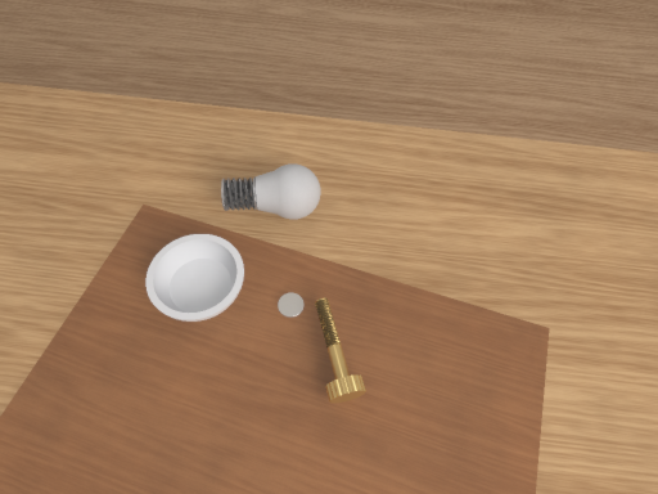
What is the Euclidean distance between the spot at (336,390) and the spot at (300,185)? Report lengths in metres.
0.15 m
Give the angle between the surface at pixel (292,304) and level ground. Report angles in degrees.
0°
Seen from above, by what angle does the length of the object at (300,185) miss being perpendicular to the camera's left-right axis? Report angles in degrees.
83°
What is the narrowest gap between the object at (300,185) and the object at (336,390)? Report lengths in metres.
0.07 m
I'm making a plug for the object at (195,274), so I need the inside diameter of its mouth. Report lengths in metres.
0.06 m
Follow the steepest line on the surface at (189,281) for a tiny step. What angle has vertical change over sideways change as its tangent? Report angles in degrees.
0°
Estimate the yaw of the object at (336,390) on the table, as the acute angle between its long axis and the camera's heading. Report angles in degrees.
18°
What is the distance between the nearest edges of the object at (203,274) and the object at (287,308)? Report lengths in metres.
0.03 m
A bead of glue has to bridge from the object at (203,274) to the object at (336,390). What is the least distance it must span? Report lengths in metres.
0.05 m
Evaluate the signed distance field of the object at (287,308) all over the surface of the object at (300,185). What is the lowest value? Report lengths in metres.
0.06 m
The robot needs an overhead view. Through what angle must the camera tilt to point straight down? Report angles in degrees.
31°
